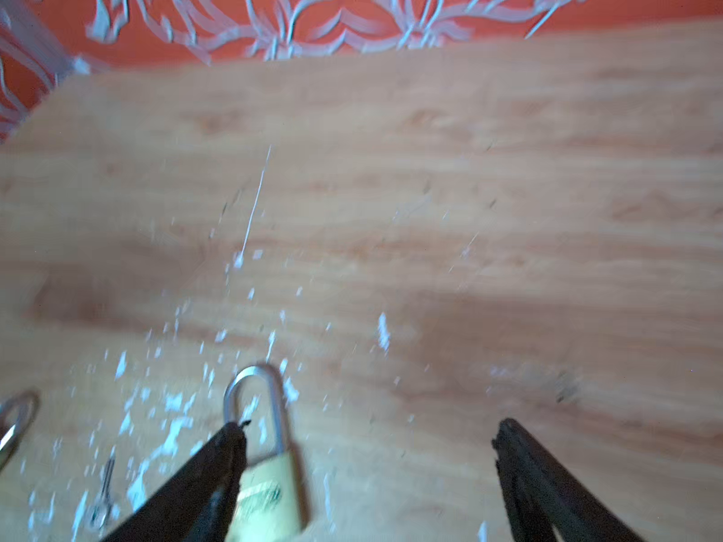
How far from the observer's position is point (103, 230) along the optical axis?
409mm

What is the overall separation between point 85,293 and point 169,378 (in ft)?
0.565

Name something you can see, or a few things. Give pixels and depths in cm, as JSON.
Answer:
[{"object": "larger padlock", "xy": [266, 470], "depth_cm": 24.1}]

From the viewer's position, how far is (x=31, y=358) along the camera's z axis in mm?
335

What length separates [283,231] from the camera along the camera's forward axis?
34.8cm

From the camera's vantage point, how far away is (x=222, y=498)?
85 mm

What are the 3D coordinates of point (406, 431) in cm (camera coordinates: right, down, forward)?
(3.4, 11.4, 23.3)

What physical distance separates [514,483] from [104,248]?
1.595 feet

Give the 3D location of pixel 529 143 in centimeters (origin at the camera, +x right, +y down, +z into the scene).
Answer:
(19.2, -13.6, 33.6)

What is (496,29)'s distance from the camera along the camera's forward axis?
0.426 m

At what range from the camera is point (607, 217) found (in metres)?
0.278

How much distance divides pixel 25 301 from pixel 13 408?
0.419ft

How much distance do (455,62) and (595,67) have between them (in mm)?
178

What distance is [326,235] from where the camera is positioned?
13.10 inches

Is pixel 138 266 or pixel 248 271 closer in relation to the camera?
pixel 248 271

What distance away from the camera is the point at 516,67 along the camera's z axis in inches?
15.75

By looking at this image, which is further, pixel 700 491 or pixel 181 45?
pixel 181 45

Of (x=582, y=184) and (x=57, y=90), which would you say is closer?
(x=582, y=184)
